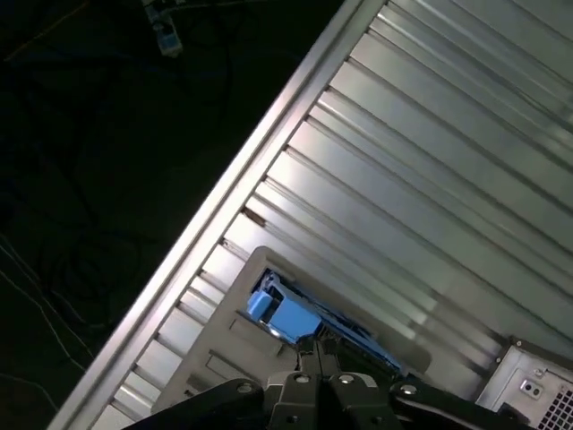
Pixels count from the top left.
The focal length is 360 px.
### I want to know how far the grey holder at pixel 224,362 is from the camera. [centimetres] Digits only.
34.9

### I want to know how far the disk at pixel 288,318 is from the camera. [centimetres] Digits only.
21.3

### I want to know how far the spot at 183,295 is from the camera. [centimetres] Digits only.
36.7

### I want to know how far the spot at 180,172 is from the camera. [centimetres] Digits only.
119.5

